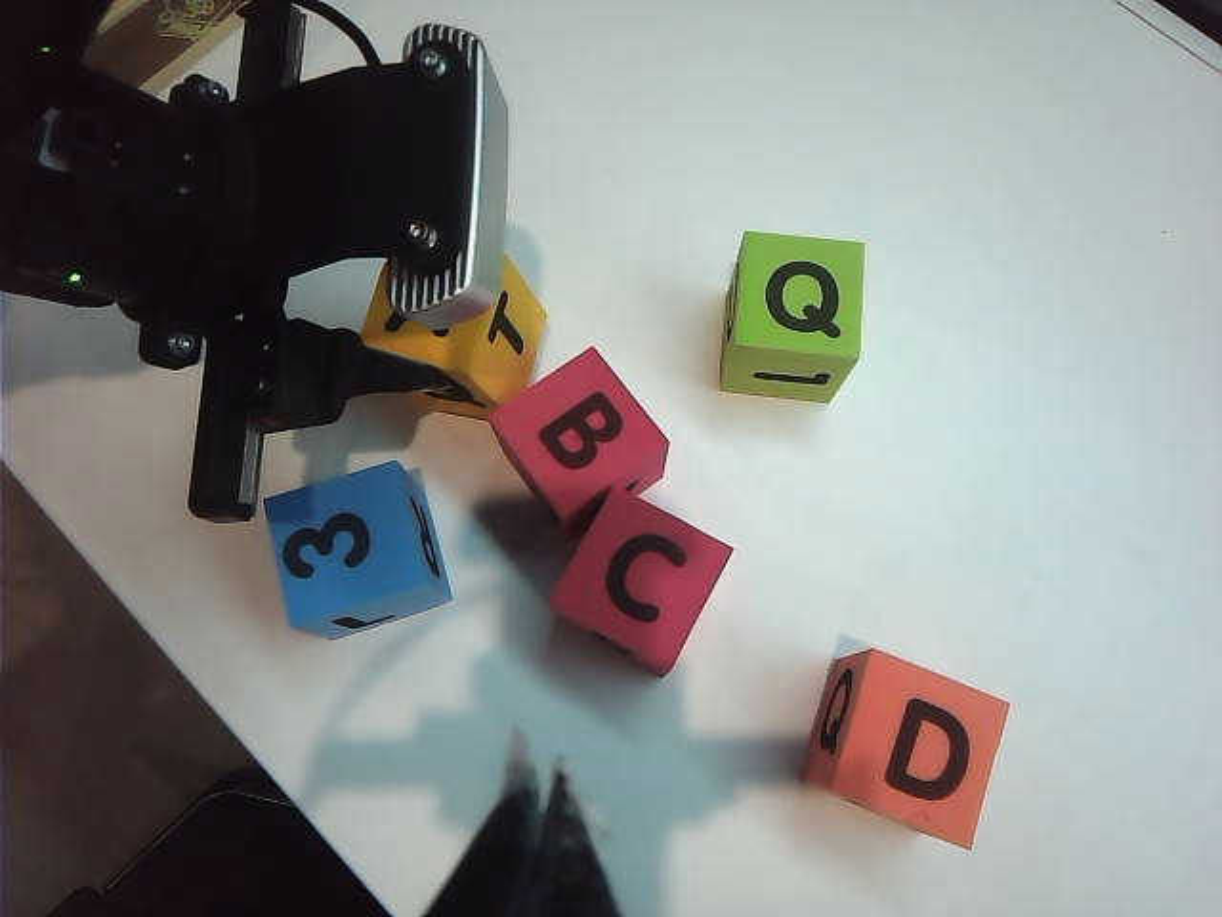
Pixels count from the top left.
(1) How far should the jaws open to grab the lime-green cube? Answer in a sentence.
Solution: It's about 5.3 cm across.
(2) Tell me the distance from the viewpoint to the red block seen at <638, 581>. Answer in a sentence.
Solution: I'd say 31.3 cm.
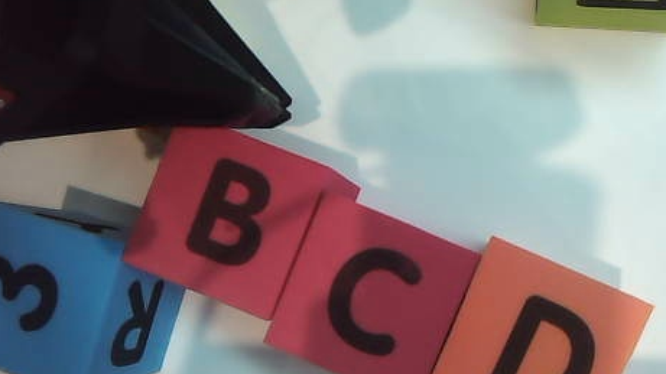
(3) Tell me the distance from the viewpoint to the red block seen at <233, 199>. Answer in a sentence.
Solution: I'd say 20.0 cm.
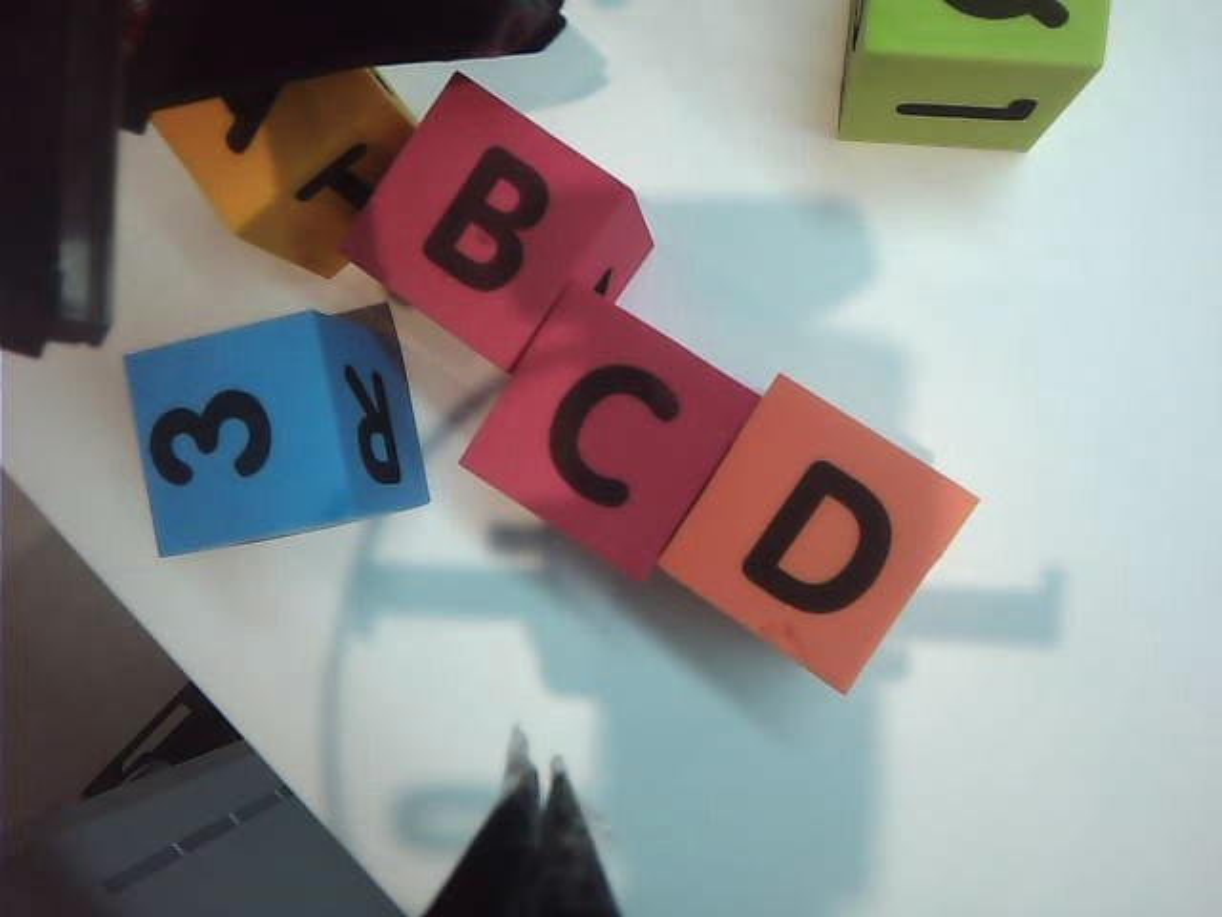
(4) Tell me the distance from the viewpoint to the red block seen at <489, 214>. Answer in a sentence.
Solution: I'd say 19.8 cm.
